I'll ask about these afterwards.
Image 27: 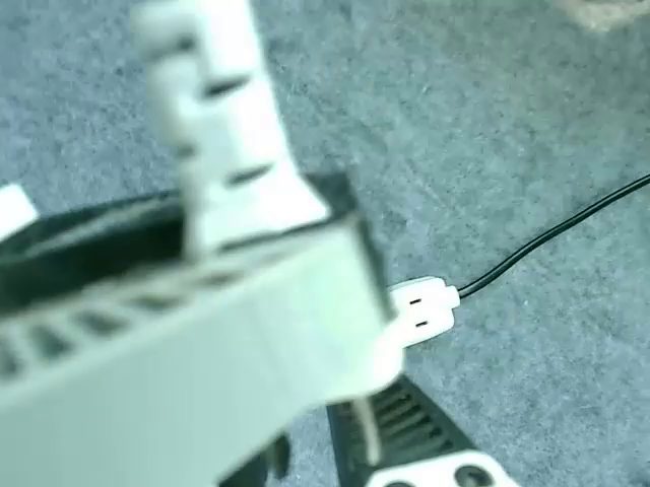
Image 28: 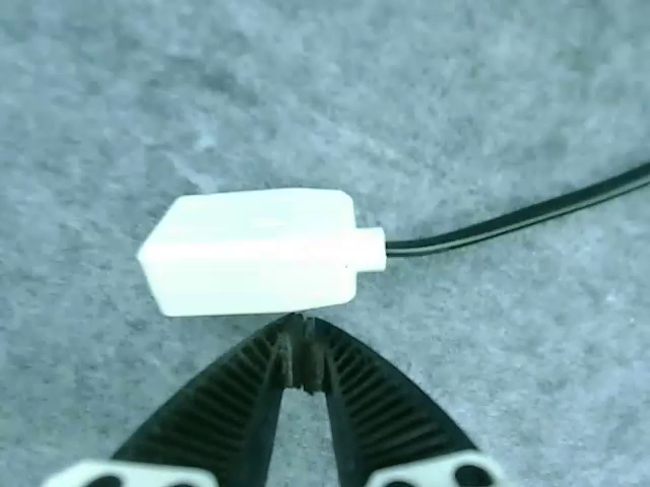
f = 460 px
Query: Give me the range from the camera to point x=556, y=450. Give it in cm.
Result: It's roughly 17.4cm from the lens.
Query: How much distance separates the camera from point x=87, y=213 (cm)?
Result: It's 13.9cm away.
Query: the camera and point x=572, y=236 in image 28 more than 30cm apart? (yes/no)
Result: no
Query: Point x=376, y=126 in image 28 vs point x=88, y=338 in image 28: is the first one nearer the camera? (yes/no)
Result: yes
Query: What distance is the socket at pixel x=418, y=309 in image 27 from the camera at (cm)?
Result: I'd estimate 24.4cm.
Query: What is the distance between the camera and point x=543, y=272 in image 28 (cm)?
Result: Point x=543, y=272 in image 28 sits about 14.5cm away.
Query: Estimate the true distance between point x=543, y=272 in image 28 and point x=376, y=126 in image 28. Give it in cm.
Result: Somewhere around 7.1cm.
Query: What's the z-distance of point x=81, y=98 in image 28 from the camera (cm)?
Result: About 12.5cm.
